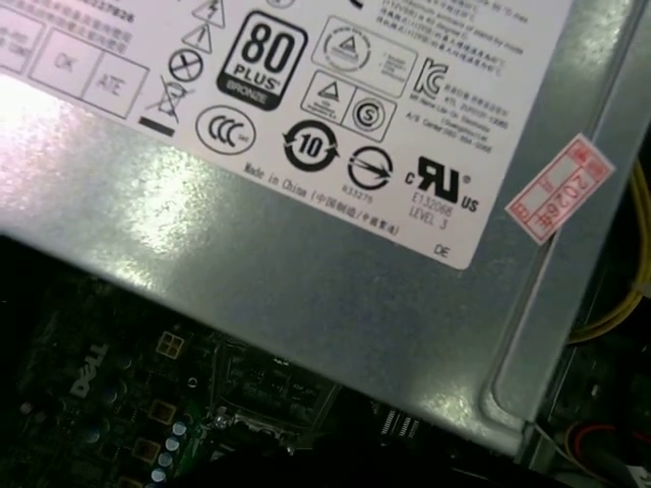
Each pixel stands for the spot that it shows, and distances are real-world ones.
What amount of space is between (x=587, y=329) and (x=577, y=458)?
2.92 inches

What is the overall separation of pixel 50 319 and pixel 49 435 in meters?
0.053

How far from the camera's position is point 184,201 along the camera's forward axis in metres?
0.051

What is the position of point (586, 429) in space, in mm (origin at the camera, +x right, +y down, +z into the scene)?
(108, 75, 165)

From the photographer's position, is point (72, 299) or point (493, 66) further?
point (72, 299)

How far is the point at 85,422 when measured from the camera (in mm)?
183

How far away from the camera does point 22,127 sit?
0.051m

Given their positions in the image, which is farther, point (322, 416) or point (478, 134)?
point (322, 416)

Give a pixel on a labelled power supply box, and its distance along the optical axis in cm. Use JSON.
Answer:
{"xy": [304, 284], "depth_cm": 5.1}

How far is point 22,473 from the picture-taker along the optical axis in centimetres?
18.1

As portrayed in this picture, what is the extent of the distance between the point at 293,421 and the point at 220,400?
0.035 m

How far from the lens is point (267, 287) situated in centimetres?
5.1

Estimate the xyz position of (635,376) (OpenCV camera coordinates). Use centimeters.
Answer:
(15.4, 6.4, 19.8)

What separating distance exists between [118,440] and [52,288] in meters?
0.077

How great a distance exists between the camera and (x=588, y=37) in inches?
2.14

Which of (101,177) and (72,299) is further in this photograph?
(72,299)

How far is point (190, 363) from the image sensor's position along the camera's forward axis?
18.7 centimetres

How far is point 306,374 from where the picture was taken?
0.189 meters
